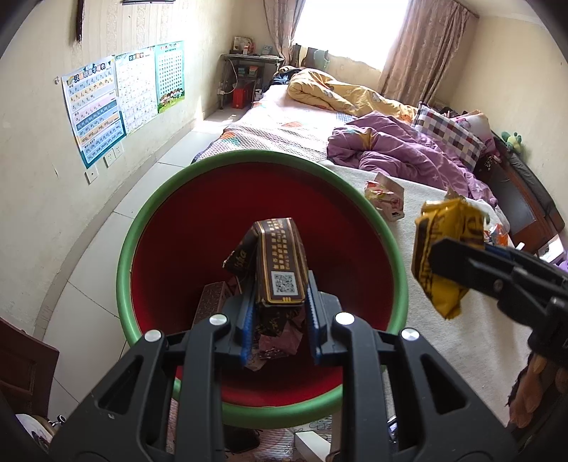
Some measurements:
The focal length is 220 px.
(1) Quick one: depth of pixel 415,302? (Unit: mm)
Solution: 208 millimeters
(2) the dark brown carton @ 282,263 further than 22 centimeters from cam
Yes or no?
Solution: no
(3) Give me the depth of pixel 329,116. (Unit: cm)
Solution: 145.5 centimeters
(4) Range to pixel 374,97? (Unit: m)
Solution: 1.531 meters
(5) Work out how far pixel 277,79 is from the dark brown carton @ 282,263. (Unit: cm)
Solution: 235.1 centimeters
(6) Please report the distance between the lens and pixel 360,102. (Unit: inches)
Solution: 60.5 inches
